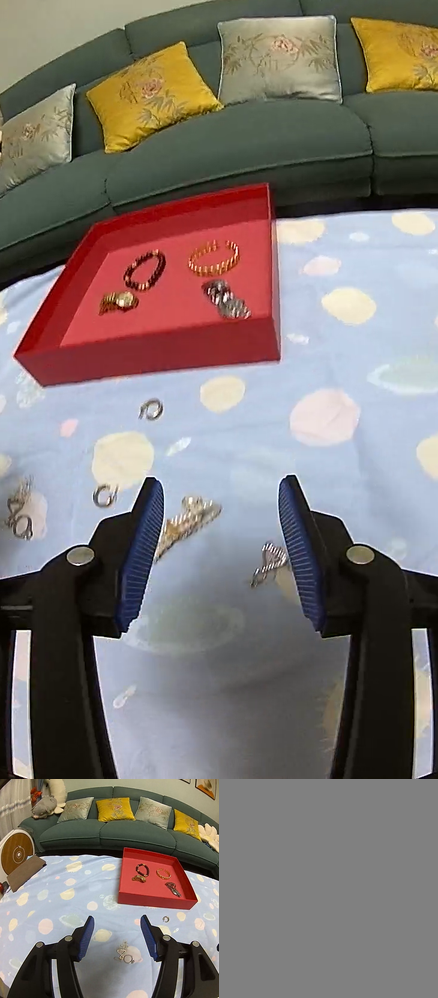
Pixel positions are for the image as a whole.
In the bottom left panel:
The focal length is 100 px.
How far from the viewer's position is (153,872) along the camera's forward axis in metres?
0.375

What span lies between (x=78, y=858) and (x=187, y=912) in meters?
0.452

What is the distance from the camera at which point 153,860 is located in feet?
1.361

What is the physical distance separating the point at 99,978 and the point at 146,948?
12.3cm

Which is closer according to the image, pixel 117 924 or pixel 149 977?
pixel 149 977

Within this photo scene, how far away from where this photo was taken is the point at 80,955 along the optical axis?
0.065m

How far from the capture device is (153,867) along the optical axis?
0.396 m

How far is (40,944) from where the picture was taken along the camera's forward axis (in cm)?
6.3

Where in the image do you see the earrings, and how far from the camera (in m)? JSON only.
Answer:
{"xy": [122, 951], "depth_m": 0.196}

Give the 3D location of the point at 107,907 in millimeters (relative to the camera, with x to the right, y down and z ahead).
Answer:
(-5, 50, 273)

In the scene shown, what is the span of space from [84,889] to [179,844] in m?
0.959

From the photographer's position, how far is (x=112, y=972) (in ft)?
0.531

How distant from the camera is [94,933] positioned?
0.224 m

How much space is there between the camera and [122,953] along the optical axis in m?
0.193

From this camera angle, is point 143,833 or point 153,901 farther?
point 143,833

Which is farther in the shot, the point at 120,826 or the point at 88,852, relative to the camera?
the point at 88,852

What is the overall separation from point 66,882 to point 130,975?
1.075ft

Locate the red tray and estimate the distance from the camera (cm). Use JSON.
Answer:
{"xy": [156, 901], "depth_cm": 24.8}

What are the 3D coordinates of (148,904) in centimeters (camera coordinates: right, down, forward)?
(10.4, 4.3, 26.5)
